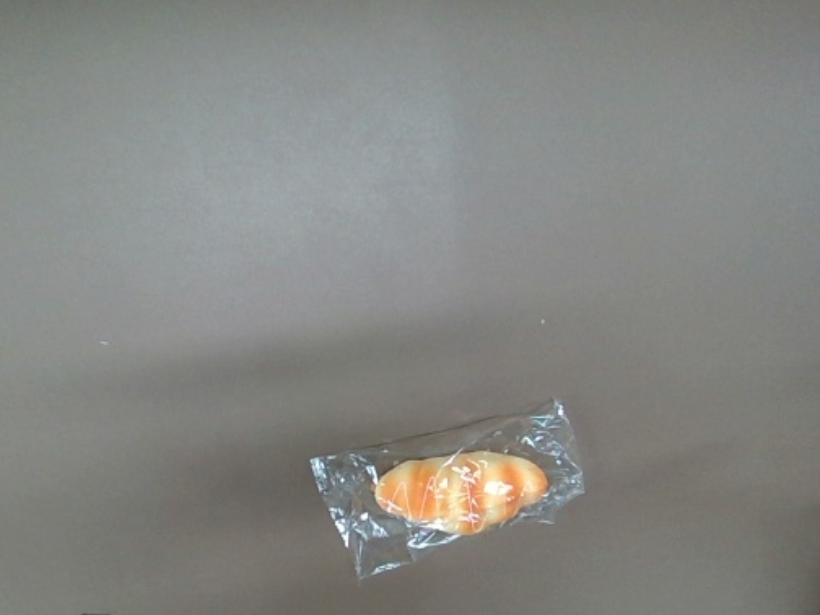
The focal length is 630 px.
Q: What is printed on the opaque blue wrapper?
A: The wrapper isn't opaque blue; it is clear, see-through plastic.
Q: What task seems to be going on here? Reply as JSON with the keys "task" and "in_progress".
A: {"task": "possibly picking up the item lying on the surface", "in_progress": false}
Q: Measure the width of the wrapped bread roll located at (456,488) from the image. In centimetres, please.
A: Around 6.0 centimeters.
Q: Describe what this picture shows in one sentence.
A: A golden-orange and cream bread roll or croissant-like item in a clear plastic wrapper lies on a plain grey-brown surface.
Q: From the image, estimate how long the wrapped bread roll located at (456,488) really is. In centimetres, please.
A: Around 12.9 centimeters.
